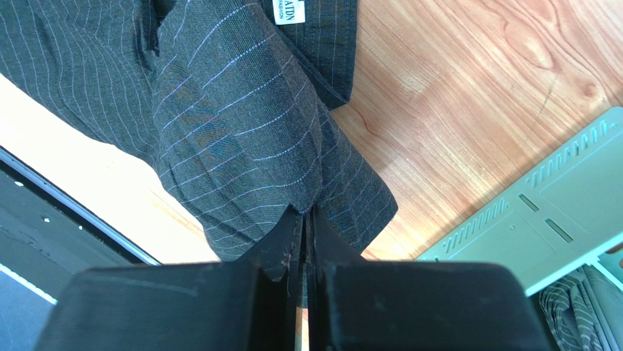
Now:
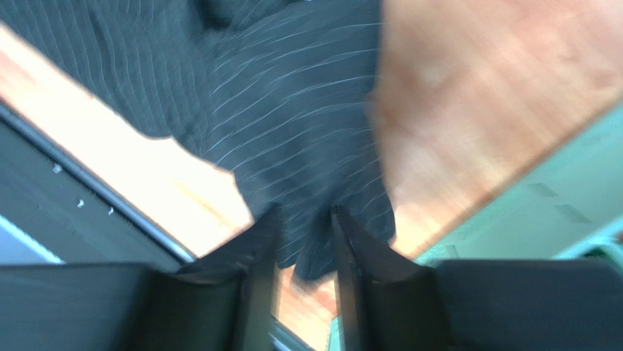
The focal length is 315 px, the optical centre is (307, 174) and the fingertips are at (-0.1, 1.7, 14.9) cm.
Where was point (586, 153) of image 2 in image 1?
[571, 164]
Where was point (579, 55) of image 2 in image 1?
[559, 64]
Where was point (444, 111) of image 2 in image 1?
[425, 122]
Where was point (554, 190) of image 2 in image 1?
[535, 203]
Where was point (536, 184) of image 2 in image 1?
[518, 195]
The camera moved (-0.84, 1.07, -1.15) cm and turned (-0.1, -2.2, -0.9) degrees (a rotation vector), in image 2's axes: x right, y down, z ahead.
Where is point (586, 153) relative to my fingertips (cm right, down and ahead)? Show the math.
Same point in image 1: (571, 164)
Lens distortion: small, but the point shifts too little to triangulate reliably
Depth by eye: about 21.7 cm
Right of the camera: about 19.5 cm
Down from the camera: about -1.5 cm
From the fingertips = (right, down, depth) - fingertips = (19.5, -1.5, 21.7) - (-0.1, 1.7, 14.9) = (19.6, -3.2, 6.8) cm
Between the fingers? no
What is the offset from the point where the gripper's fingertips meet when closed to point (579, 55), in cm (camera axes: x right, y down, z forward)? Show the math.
Same point in image 1: (559, 64)
Lens distortion: small
Without the rotation = (559, 64) rotated by (0.1, 2.2, 0.9) degrees = (581, 64)
Parallax in y = 64 - 55 = 9 px, too small to triangulate
Depth by eye: about 21.6 cm
Right of the camera: about 18.9 cm
Down from the camera: about -8.3 cm
From the fingertips = (right, down, depth) - fingertips = (18.9, -8.3, 21.6) - (-0.1, 1.7, 14.9) = (19.0, -10.0, 6.7) cm
Between the fingers? no
